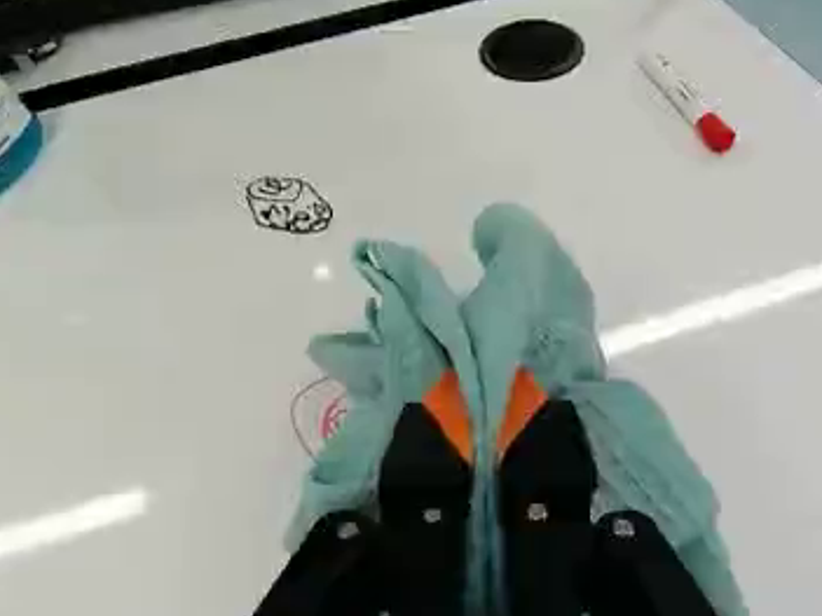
Would moving the round black disc rightward in the camera view bring it horizontally closer to the red cap @ (717,137)? -> yes
Suppose a camera move to centre the red cap @ (717,137) is too small. Which side of centre will the red cap @ (717,137) still be on, left or right? -> right
